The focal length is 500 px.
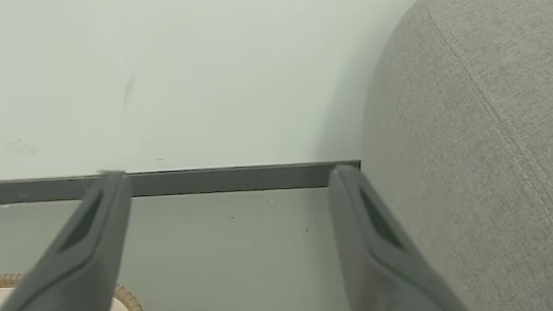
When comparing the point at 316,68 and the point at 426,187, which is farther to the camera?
the point at 316,68

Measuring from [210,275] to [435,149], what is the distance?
0.35 meters

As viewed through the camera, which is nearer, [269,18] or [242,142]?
[269,18]

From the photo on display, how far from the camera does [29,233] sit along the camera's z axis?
657mm

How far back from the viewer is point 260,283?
0.60 meters

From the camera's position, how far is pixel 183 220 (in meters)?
0.68

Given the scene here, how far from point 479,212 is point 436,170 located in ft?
0.18

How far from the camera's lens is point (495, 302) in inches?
10.67

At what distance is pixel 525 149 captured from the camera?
287mm

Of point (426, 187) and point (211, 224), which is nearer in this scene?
point (426, 187)

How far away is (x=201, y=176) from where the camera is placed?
2.255 ft

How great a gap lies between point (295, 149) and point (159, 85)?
198 mm

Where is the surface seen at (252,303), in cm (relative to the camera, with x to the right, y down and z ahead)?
(-2.7, 17.2, 57.7)

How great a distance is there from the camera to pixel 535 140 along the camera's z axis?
0.29 metres

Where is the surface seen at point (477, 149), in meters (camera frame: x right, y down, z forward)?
(0.118, -0.003, 0.315)

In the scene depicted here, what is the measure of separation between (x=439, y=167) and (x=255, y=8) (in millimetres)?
275

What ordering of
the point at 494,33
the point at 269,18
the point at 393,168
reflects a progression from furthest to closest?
the point at 269,18, the point at 393,168, the point at 494,33

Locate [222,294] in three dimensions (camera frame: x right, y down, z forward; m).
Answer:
(-0.062, 0.165, 0.585)

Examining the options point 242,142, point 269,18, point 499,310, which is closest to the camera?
point 499,310

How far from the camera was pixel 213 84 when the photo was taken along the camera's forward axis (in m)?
0.59

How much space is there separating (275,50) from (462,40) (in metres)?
0.23

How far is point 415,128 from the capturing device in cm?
38.6

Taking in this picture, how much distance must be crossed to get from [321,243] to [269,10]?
0.29m
